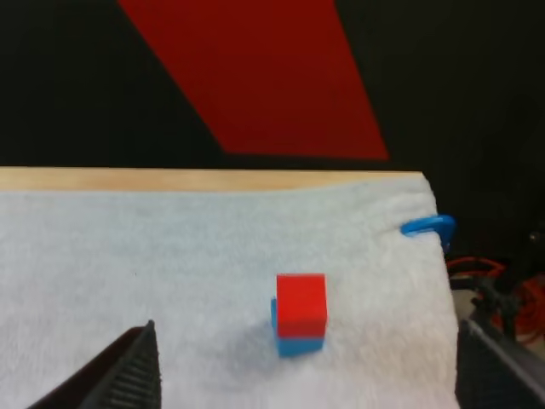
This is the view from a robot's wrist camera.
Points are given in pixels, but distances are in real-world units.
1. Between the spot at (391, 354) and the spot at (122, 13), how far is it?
About 608 mm.
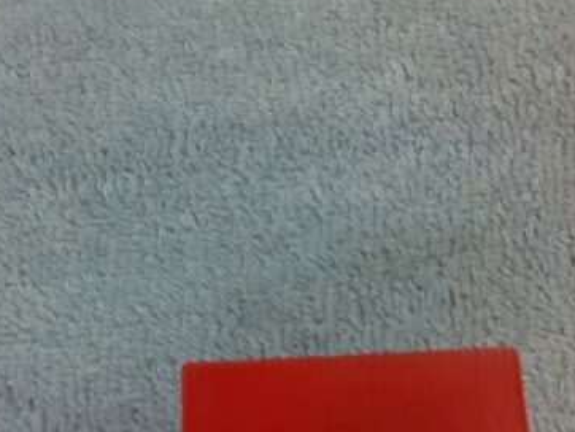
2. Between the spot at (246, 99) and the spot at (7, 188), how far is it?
About 54 mm.
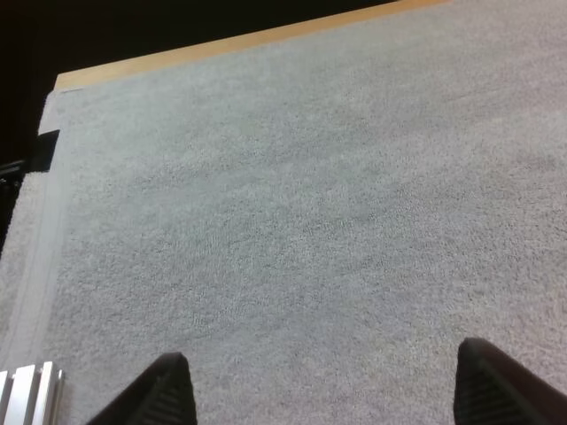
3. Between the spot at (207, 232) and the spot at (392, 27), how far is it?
About 364 mm.
